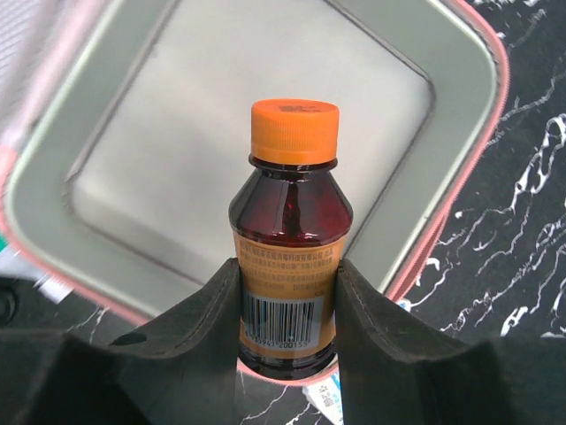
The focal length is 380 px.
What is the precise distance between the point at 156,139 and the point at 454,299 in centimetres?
28.9

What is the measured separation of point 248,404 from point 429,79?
30.8 cm

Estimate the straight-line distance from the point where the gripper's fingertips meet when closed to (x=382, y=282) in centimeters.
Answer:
12.6

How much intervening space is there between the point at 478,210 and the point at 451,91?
11.1cm

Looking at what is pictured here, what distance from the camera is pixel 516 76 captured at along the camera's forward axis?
331mm

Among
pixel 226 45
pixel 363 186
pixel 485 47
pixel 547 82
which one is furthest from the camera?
pixel 547 82

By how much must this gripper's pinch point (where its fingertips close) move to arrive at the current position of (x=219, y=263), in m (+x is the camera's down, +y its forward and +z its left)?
(0.020, 0.150, 0.045)

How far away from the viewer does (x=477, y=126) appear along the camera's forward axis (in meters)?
0.263

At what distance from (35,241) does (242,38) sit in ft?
0.621

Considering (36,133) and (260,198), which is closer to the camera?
(260,198)

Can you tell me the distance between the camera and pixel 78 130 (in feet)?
0.780

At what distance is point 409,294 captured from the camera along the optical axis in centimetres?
33.7

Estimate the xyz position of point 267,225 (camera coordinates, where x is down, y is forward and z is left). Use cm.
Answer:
(0.4, 11.8, 0.5)

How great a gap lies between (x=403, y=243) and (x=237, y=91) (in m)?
0.161

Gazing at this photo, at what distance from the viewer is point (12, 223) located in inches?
7.89

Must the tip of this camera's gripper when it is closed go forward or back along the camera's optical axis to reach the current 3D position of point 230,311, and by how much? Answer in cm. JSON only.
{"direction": "back", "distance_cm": 4.6}

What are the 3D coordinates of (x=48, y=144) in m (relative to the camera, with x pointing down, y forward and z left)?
(-0.036, 0.209, 0.126)

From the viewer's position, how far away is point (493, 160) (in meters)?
0.337

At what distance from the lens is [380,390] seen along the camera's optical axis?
0.210 ft

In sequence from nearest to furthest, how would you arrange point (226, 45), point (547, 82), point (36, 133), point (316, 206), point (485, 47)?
point (316, 206) < point (36, 133) < point (485, 47) < point (226, 45) < point (547, 82)

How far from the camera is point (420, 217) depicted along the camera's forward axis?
26.0cm

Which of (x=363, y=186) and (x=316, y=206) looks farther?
(x=363, y=186)

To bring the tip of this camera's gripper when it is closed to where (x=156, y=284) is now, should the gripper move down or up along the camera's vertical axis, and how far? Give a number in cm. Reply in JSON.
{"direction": "down", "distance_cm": 3.0}

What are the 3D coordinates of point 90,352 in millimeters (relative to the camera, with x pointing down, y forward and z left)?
(15, 41, 20)

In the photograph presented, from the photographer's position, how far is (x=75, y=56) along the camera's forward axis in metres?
0.197

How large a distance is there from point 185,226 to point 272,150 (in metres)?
0.190

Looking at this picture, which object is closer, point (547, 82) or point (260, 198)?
point (260, 198)
